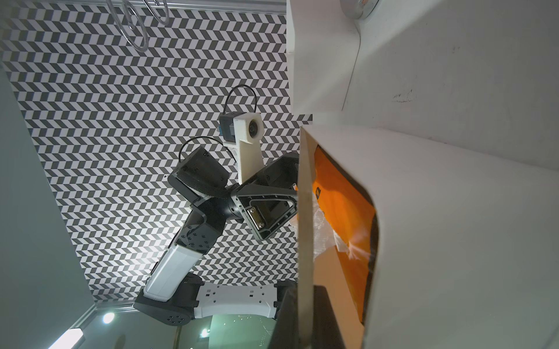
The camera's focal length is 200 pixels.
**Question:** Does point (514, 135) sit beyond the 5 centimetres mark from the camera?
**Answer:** Yep.

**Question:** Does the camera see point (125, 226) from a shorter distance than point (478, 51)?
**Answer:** Nope.

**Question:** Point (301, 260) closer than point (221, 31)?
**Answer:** Yep.

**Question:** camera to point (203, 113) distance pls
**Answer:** Around 62 centimetres.

